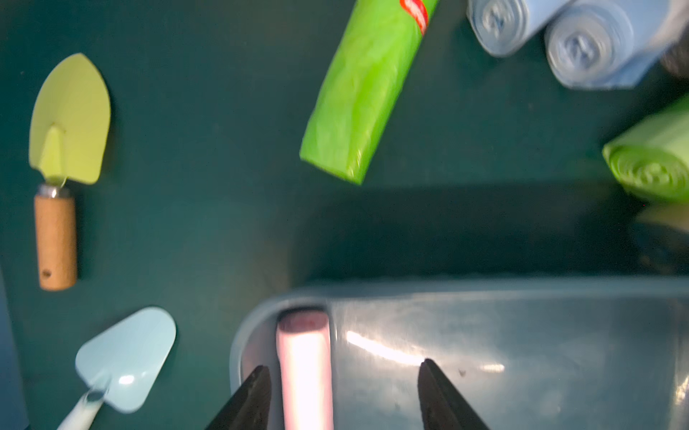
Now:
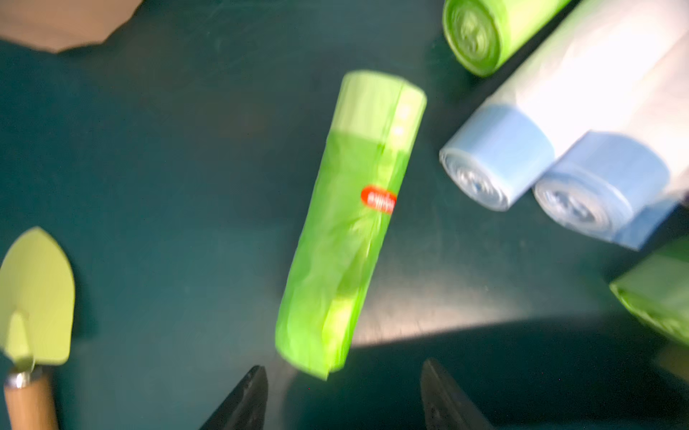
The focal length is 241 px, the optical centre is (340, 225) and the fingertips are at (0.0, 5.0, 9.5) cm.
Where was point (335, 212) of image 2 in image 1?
[375, 13]
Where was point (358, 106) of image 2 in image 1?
out of view
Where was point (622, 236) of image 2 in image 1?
[622, 76]
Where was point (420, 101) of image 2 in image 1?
out of view
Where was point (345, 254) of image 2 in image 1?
[379, 50]
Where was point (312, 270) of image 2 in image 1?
[346, 66]
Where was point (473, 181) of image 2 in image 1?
[497, 18]
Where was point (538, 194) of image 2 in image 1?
[551, 48]
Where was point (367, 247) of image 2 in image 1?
[399, 50]
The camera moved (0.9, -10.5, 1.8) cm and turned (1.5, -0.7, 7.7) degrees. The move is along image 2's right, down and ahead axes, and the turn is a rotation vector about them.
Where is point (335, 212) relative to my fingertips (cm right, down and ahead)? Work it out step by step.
In image 1: (375, 13)
Lens distortion: small
With the camera's turn undone = (375, 13) rotated by (-1.5, 0.7, -7.7) degrees = (349, 21)
Parallax in y = 21 - 212 = -191 px
Pixels from centre = 21 - 225 = -204 px
Depth = (focal length × move down - pixels from centre × move ahead) / parallax = (241 × (-10.5) - (-204) × 1.8) / (-191) = (-2530.5 - (-367.2)) / (-191) = -2163.3 / (-191) = 11.3 cm
Right of the camera = (x - centre x) × depth / focal length = (335 - 340) × 11.3 / 241 = -0.2 cm
Down from the camera = (y - centre y) × depth / focal length = (212 - 225) × 11.3 / 241 = -0.6 cm
Offset = (right, down, depth) - fingertips = (-0.2, -0.6, 11.3) - (0.0, 5.0, 9.5) = (-0.2, -5.6, 1.8) cm
Would closing now pinch that exact spot? no
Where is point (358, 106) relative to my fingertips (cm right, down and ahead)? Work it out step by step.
In image 1: out of view, so can't triangulate
Estimated depth ≈ 11.6 cm
Right of the camera ≈ 0.9 cm
Down from the camera ≈ -5.4 cm
Offset = (right, down, depth) - fingertips = (0.9, -5.4, 11.6) - (0.0, 5.0, 9.5) = (0.9, -10.4, 2.1) cm
Would closing now pinch that exact spot? no
